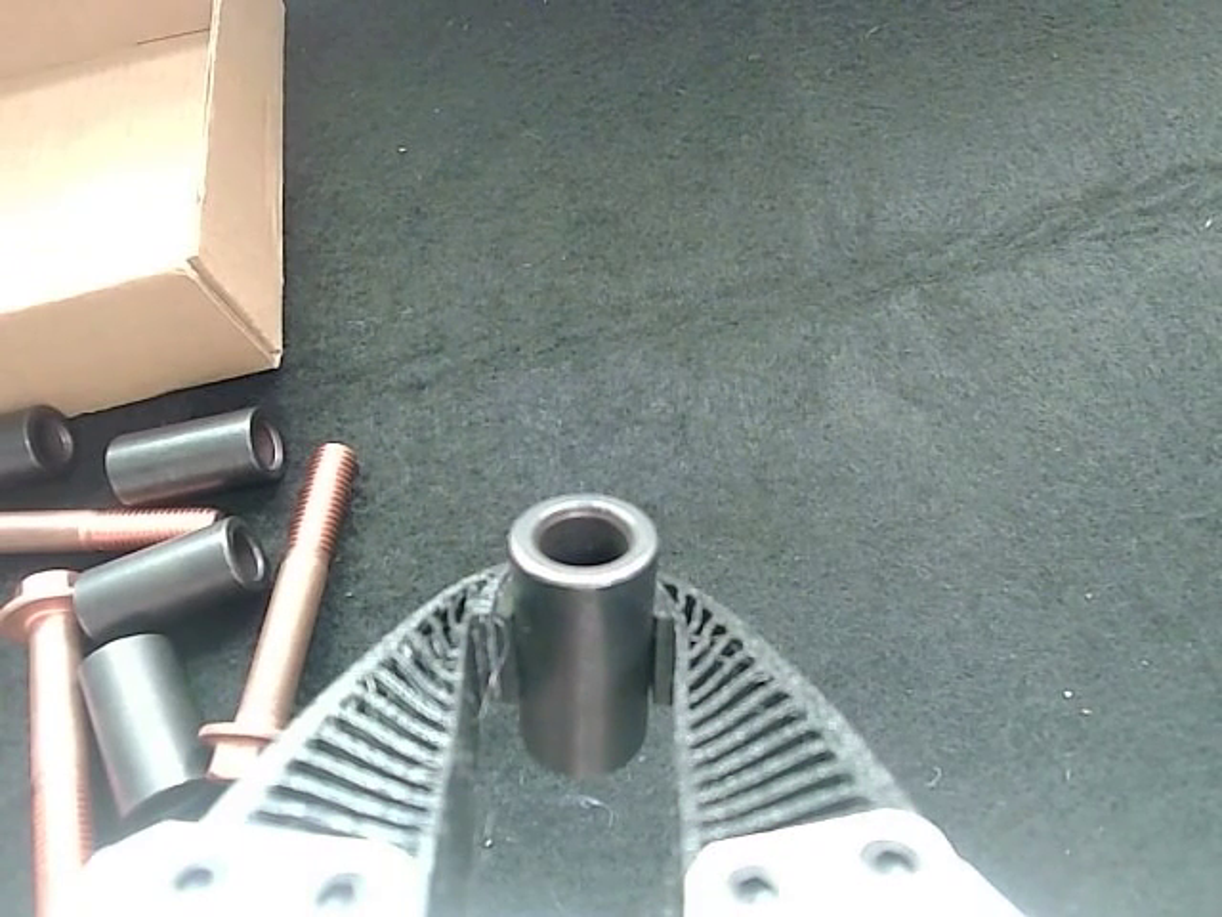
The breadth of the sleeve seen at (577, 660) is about 20mm.
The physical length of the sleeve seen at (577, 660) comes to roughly 41mm.
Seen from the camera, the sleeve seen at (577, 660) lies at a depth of 113mm.
